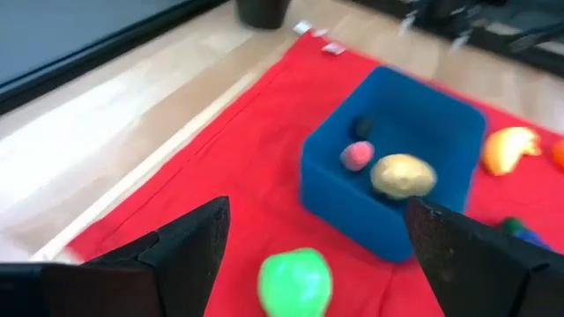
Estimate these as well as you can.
Prompt: Okay, so there's the tan potato at x=403, y=174. Is the green round fruit at x=295, y=281 closer to the camera than that, or farther?
Response: Closer

Prompt: Answer right or left: which side of the gripper is the tan potato at x=403, y=174 on in the image?
Response: Right

Prompt: Horizontal direction for moving the tan potato at x=403, y=174 to the green round fruit at x=295, y=281? (left/right)
Response: Left

Prompt: Relative to the photo, should the green round fruit at x=295, y=281 be pushed down or up so it arrives at the tan potato at x=403, y=174?
Response: Up

